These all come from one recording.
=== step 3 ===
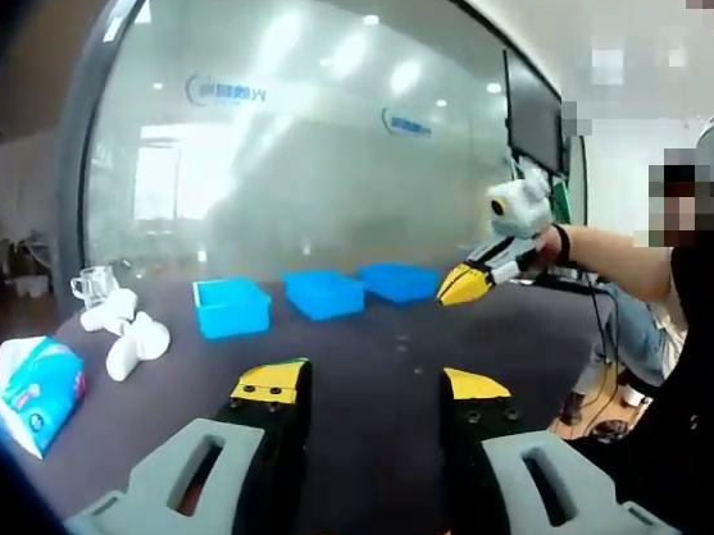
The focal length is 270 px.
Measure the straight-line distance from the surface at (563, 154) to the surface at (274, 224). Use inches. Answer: 50.6 in.
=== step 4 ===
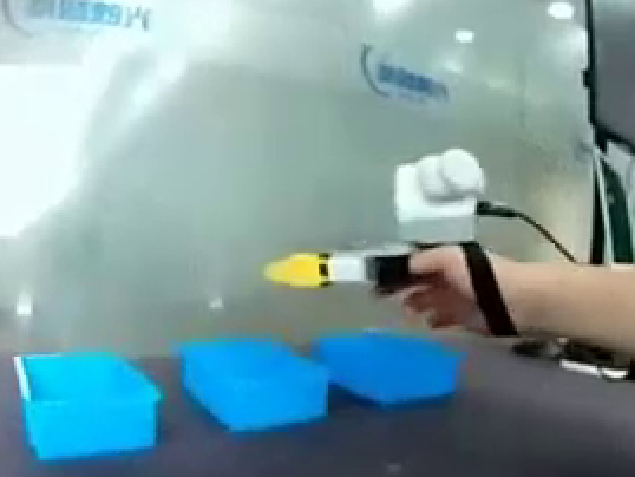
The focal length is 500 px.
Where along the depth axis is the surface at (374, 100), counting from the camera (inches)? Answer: 37.5 in.
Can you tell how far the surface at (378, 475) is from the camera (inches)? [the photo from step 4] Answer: 14.7 in.
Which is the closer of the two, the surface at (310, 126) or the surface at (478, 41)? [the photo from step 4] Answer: The surface at (310, 126).
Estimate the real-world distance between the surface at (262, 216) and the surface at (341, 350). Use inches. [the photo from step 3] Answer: 19.2 in.
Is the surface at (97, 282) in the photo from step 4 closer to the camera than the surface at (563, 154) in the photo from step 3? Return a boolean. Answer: True
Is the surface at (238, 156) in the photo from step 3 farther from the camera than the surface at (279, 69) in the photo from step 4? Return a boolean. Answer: False
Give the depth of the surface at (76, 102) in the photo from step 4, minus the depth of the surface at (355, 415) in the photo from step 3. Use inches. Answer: 16.9 in.
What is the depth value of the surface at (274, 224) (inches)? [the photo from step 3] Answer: 28.7 in.
